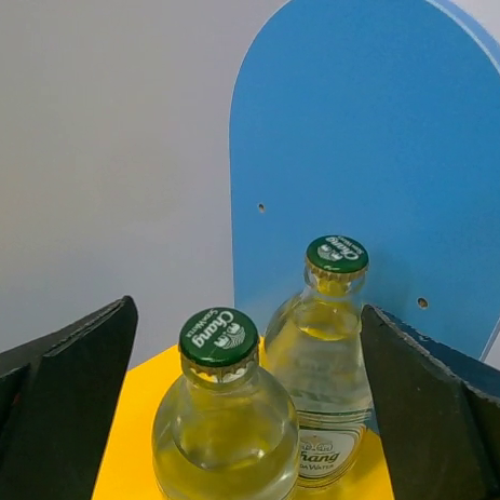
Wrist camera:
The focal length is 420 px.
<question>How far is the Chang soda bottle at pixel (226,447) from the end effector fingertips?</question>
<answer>Around 2.1in.</answer>
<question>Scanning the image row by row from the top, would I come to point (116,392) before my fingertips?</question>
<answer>No.</answer>
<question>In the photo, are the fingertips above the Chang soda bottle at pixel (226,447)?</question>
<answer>Yes.</answer>
